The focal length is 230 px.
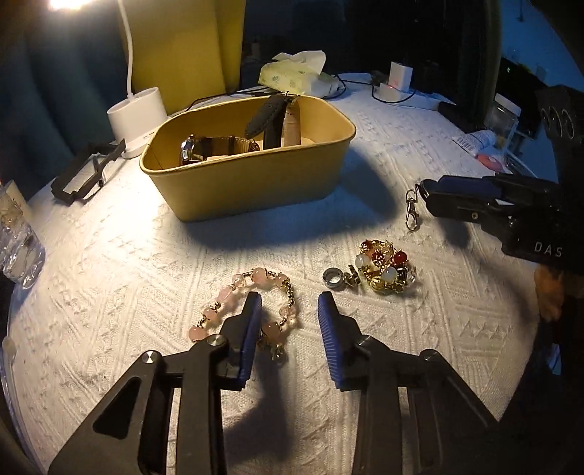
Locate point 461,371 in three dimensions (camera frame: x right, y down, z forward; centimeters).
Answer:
(10.9, 8.3, 9.2)

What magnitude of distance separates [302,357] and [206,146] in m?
0.185

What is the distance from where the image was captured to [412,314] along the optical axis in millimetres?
119

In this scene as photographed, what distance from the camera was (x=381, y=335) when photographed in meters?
0.113

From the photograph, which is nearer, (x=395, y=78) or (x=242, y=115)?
(x=242, y=115)

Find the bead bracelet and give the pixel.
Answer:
(260, 276)

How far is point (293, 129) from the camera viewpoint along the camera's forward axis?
0.537 feet

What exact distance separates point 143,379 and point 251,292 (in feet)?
0.238

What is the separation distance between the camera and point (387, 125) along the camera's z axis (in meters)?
0.273

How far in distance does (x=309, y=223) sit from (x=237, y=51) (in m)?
0.394

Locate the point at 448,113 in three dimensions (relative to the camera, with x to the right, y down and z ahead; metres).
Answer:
(0.321, -0.253, 0.316)

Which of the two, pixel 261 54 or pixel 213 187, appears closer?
pixel 213 187

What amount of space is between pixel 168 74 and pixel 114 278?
1.146 ft

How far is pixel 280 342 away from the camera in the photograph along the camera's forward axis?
113 mm

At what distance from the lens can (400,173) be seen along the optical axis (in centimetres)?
20.3

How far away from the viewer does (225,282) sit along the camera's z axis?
135mm

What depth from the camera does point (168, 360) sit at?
6.7cm

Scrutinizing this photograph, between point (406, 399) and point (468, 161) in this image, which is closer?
point (406, 399)
